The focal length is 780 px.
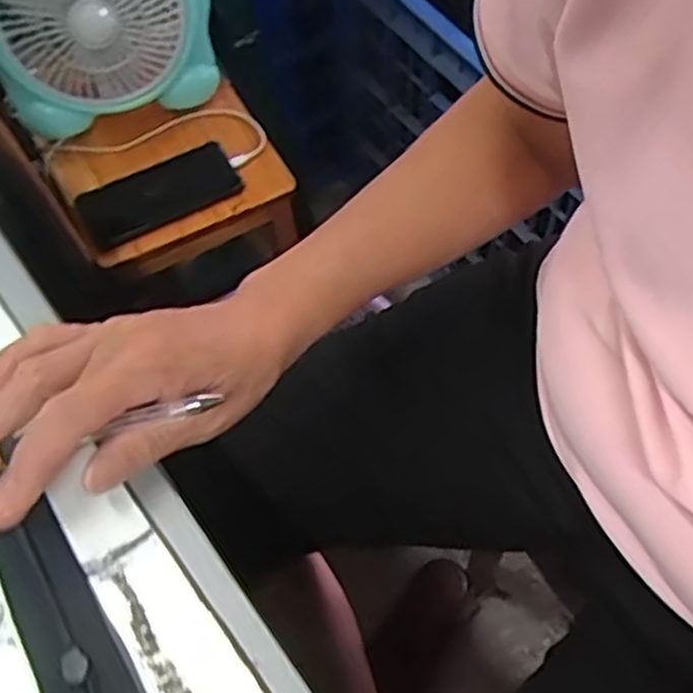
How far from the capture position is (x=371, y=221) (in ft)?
1.392

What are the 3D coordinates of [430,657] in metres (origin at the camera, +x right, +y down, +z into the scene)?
(0.110, 0.406, 1.011)

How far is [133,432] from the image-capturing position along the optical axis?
34.6 centimetres

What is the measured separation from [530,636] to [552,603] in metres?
0.054

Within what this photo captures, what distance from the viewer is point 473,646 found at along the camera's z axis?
1.013m

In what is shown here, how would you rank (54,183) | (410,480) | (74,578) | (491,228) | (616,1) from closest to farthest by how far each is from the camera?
1. (616,1)
2. (74,578)
3. (491,228)
4. (410,480)
5. (54,183)

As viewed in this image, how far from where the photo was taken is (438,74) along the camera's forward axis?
38.36 inches

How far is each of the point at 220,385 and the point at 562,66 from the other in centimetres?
20.3

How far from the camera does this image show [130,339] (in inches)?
13.97

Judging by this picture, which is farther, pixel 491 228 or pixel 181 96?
pixel 181 96

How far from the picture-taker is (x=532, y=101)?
0.357m

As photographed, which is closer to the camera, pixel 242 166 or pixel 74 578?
pixel 74 578

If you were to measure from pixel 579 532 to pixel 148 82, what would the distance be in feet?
2.187

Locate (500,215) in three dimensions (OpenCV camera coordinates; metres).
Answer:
(0.089, -0.075, 0.447)

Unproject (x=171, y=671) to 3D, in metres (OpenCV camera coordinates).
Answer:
(-0.070, 0.131, 0.318)

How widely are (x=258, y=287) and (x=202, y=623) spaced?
168 mm

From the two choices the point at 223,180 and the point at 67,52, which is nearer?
the point at 67,52

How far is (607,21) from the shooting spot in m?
0.256

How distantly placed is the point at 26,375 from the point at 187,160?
57.0 centimetres

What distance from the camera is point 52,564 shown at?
0.337 meters

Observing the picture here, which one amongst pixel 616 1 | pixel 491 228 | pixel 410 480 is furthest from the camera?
pixel 410 480

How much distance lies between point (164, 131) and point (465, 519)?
0.592 metres

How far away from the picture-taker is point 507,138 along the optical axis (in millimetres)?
430
